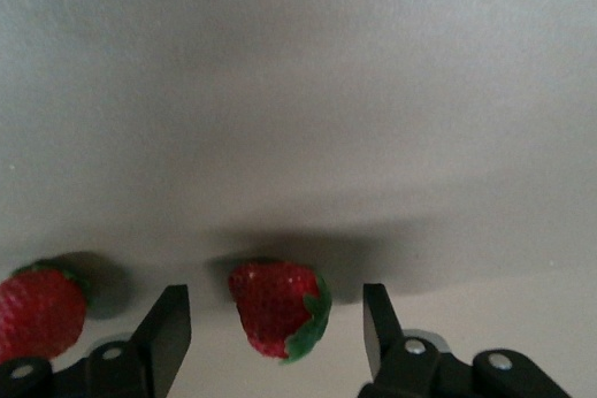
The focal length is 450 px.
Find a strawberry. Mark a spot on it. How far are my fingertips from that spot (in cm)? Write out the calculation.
Where the fingertips would meet: at (276, 304), depth ≈ 16.4 cm
Strawberry: at (281, 296), depth ≈ 15.0 cm
Ahead = object depth − fingertip depth = 15.0 − 16.4 = -1.4 cm
Right of the fingertips ≈ 0.3 cm
Down from the fingertips ≈ -0.8 cm
Straight-line distance = √(ahead² + right² + down²) = √((-1.4)² + 0.3² + (-0.8)²) = 1.6 cm
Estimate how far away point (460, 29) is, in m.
0.136
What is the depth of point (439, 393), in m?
0.101
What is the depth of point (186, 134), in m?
0.144
